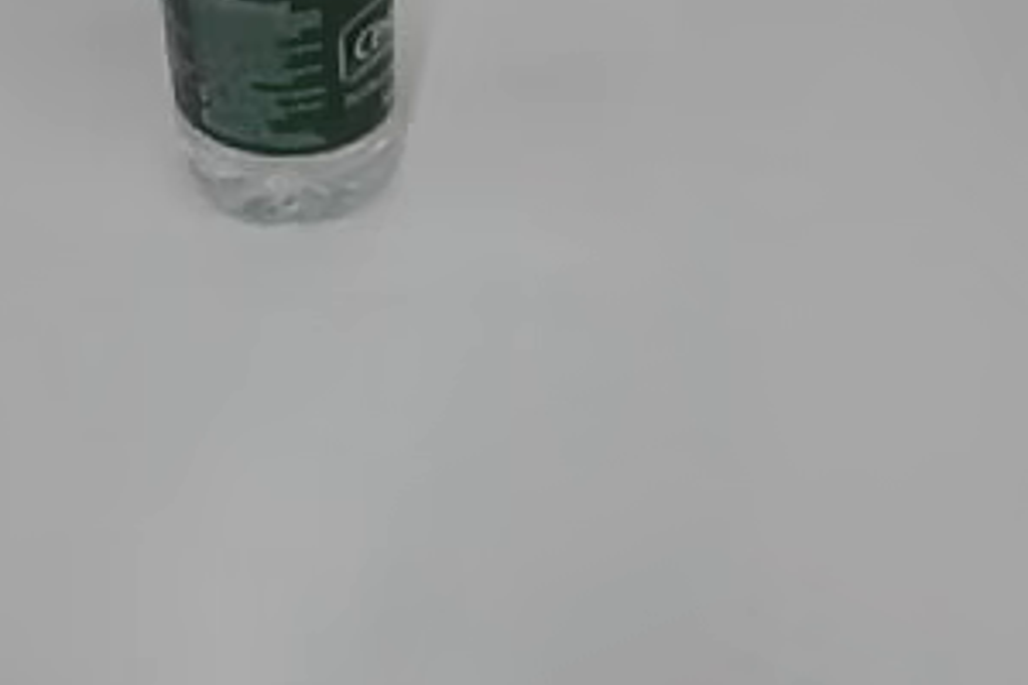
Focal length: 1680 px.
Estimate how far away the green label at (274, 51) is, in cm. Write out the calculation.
Actual size: about 5.7 cm
Edge pixels: (170, 53), (393, 50)
Size in the image = sqrt((393 - 170)^2 + (53 - 50)^2) = 223 px
Depth = focal length * actual size / size in the image = 1680 * 5.7 / 223 = 42.9 cm
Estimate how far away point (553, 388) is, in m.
0.433
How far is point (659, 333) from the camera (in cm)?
44.7
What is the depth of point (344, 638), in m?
0.384
